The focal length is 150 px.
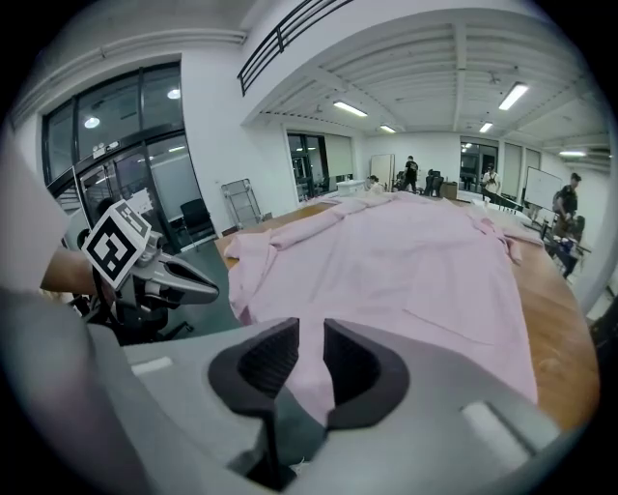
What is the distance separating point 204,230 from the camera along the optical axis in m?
2.688

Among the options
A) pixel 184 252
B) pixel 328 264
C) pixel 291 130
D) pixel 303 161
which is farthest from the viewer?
pixel 303 161

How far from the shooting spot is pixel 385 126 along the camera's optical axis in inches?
139.35

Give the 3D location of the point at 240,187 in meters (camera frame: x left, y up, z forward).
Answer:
(1.537, 1.348, 2.912)

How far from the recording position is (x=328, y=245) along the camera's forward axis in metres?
0.328

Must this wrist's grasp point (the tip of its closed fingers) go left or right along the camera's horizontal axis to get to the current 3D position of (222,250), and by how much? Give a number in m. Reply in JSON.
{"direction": "left", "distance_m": 0.265}

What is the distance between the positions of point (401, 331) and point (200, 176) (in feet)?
11.829

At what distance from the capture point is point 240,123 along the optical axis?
8.007 ft

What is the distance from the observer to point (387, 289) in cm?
18.9

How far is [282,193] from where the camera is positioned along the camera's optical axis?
3751 millimetres

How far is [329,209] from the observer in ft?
1.743

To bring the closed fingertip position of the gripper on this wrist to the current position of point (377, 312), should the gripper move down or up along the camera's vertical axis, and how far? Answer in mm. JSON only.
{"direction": "down", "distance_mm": 27}

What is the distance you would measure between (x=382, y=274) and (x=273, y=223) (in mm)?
459

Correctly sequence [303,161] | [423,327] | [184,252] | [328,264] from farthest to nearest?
[303,161] → [184,252] → [328,264] → [423,327]

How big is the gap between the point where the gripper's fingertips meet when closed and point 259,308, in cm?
11.9

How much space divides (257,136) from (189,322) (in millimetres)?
3798

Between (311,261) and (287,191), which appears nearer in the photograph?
(311,261)

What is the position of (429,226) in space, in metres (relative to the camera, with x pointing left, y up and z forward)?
(-0.333, 0.059, 0.339)

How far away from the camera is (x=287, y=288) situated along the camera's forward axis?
0.739ft

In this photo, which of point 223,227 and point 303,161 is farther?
point 303,161

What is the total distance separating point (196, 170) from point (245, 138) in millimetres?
1307

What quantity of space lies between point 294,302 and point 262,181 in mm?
3700

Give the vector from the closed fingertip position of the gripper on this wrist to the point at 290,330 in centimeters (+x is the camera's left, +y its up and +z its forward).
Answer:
(0.7, -0.2, -1.7)

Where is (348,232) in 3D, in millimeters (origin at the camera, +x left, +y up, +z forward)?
(-98, 40, 370)

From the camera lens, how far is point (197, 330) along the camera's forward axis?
985 mm

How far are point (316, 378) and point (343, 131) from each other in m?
6.462
